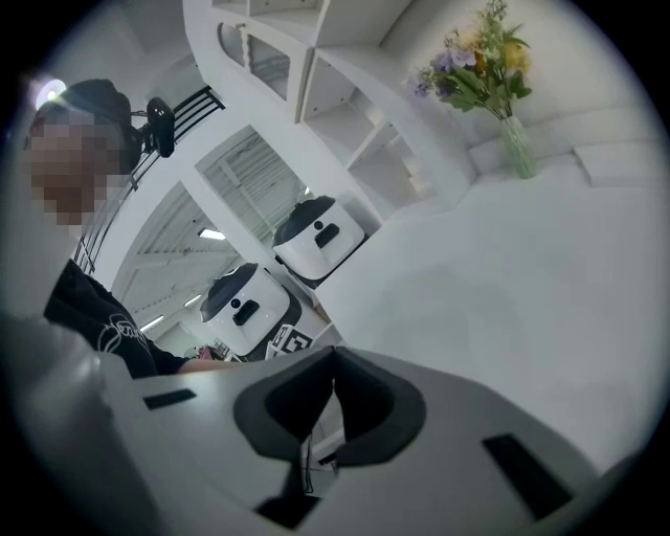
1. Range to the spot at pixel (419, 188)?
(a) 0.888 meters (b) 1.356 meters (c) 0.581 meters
(c) 0.581 meters
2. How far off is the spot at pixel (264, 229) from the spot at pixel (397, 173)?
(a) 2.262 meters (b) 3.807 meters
(b) 3.807 meters
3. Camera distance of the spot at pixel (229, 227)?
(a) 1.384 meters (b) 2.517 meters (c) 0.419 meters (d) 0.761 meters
(a) 1.384 meters
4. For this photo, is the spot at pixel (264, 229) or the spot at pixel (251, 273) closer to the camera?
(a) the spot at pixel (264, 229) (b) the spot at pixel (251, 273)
(b) the spot at pixel (251, 273)
